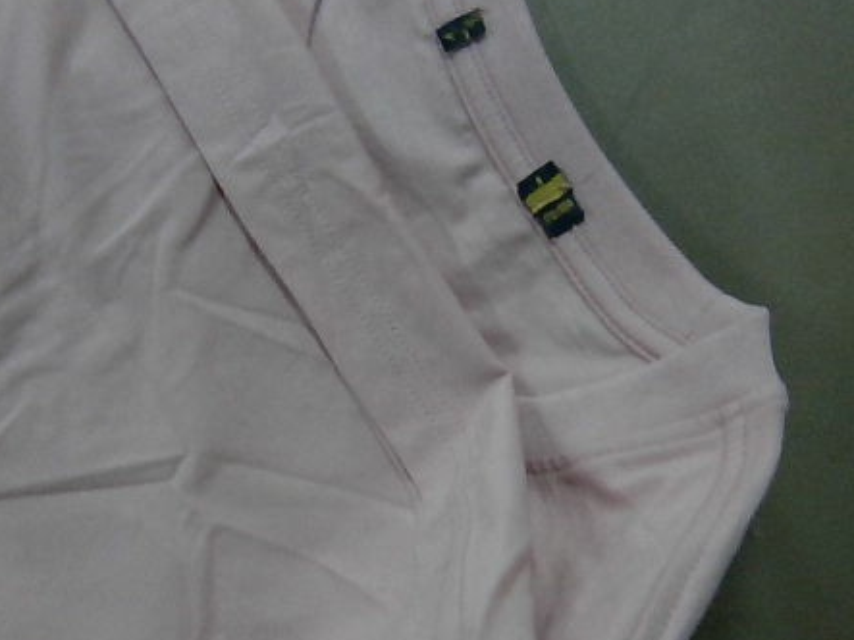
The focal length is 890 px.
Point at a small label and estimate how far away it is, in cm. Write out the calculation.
Position in the image: (548, 195)
Edge pixels: (533, 172), (570, 228)
Size in the image = sqrt((570 - 533)^2 + (228 - 172)^2) = 67 px
Real size ≈ 1.8 cm
Distance = focal length * real size / size in the image = 890 * 1.8 / 67 = 23.9 cm
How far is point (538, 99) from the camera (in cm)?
23.5
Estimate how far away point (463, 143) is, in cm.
23.9
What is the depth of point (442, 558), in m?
0.208
